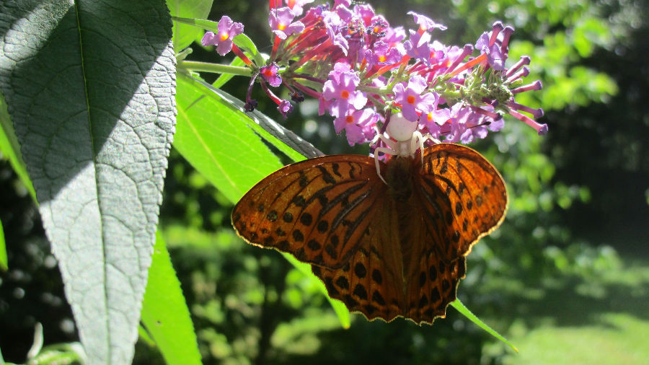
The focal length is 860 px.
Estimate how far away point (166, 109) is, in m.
0.141
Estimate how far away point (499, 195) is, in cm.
17.0
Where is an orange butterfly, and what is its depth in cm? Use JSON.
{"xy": [379, 226], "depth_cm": 18.8}
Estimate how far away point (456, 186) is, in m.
0.179
